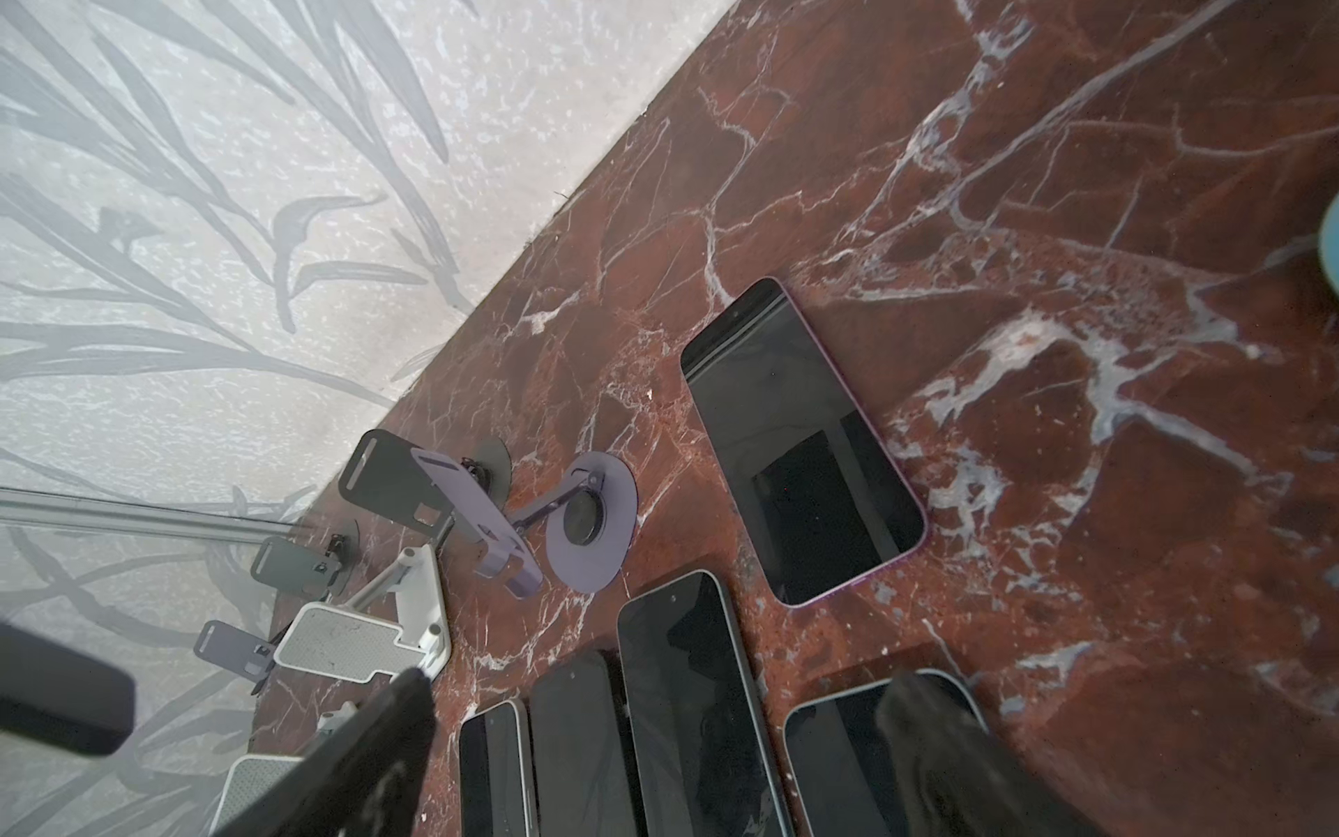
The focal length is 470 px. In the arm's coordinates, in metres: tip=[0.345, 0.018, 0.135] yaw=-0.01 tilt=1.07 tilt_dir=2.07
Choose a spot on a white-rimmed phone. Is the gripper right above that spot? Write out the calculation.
White-rimmed phone: pixel (839, 754)
Spot straight below the gripper: (875, 669)
Gap right in the image ≈ -0.016 m
Gap up in the image ≈ -0.027 m
Image right, in the arm's axes = (cos(yaw), sin(yaw)) = (cos(-0.01), sin(-0.01)) = (1.000, -0.010)
Image up, in the arm's axes = (-sin(yaw), cos(yaw)) = (0.010, 1.000)
Move = gap right * image right + gap up * image up = -0.016 * (1.000, -0.010) + (-0.027) * (0.010, 1.000) = (-0.016, -0.027) m
New position = tip + move = (0.345, 0.018) + (-0.016, -0.027) = (0.329, -0.009) m
Length of the move = sqrt((-0.016)^2 + (-0.027)^2) = 0.031 m
Lined up (within 0.02 m)? 0.031 >= 0.02, so no
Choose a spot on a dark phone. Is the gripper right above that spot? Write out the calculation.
Dark phone: pixel (830, 510)
Spot straight below the gripper: (875, 669)
Gap right in the image ≈ -0.006 m
Gap up in the image ≈ 0.057 m
Image right, in the arm's axes = (cos(yaw), sin(yaw)) = (cos(-0.01), sin(-0.01)) = (1.000, -0.010)
Image up, in the arm's axes = (-sin(yaw), cos(yaw)) = (0.010, 1.000)
Move = gap right * image right + gap up * image up = -0.006 * (1.000, -0.010) + 0.057 * (0.010, 1.000) = (-0.005, 0.057) m
New position = tip + move = (0.345, 0.018) + (-0.005, 0.057) = (0.340, 0.075) m
Length of the move = sqrt((-0.005)^2 + 0.057^2) = 0.057 m
Lined up (within 0.02 m)? 0.057 >= 0.02, so no
